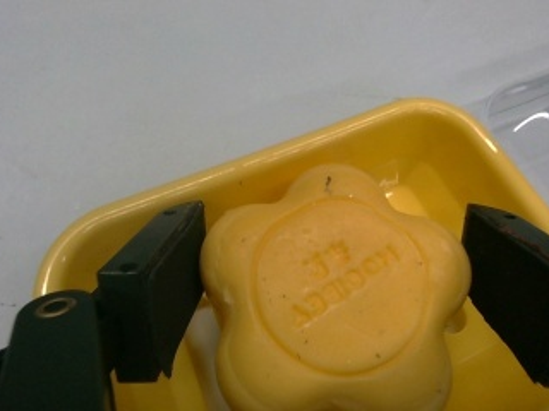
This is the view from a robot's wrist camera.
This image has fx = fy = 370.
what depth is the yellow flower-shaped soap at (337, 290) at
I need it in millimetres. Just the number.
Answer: 77
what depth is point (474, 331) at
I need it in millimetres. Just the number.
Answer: 111
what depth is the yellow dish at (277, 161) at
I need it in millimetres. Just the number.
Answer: 104
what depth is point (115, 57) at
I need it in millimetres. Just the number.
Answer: 172
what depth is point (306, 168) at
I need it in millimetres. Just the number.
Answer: 109
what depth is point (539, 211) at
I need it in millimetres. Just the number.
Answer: 94
